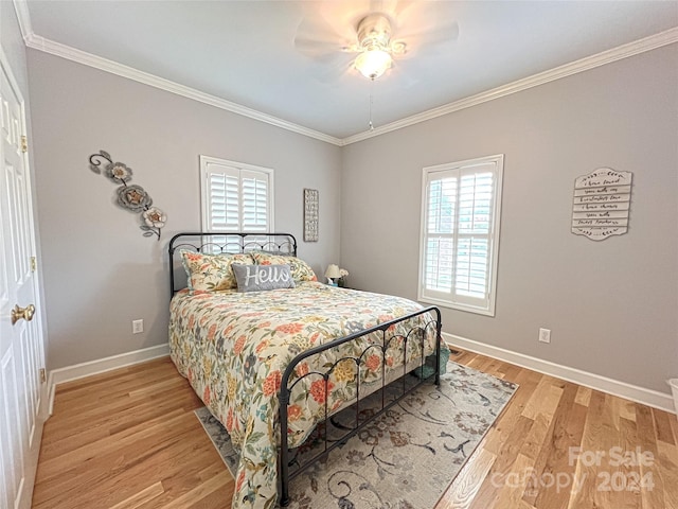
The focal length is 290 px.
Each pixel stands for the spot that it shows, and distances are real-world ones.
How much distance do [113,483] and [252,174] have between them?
286 centimetres

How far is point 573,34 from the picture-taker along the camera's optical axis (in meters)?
2.03

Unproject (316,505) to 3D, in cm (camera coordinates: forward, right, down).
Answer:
(135, -11, 118)

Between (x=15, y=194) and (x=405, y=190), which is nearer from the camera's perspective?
(x=15, y=194)

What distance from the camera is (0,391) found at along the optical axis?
0.99 meters

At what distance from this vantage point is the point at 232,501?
1.33 m

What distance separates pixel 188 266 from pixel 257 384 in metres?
1.75

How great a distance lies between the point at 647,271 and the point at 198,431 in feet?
11.1

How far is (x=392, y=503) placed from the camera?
4.48ft

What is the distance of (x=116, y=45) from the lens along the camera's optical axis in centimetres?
221

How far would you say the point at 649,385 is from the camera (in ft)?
7.11

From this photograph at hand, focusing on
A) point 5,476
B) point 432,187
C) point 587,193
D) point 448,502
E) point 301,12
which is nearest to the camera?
point 5,476

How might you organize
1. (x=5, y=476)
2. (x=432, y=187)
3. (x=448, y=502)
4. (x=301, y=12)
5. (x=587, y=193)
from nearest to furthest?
(x=5, y=476), (x=448, y=502), (x=301, y=12), (x=587, y=193), (x=432, y=187)

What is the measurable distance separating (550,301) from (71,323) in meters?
4.17

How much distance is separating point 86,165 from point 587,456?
409 centimetres

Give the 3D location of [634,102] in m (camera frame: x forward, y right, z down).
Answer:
(2.16, 2.21, -1.14)

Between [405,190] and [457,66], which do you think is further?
[405,190]

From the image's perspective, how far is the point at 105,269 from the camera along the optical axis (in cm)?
254

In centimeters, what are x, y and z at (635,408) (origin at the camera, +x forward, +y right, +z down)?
(212, 219, 114)

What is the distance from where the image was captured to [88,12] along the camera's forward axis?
6.20 feet

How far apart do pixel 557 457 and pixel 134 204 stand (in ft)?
12.0

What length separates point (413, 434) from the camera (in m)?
1.84

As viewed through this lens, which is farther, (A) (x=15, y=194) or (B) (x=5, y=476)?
(A) (x=15, y=194)
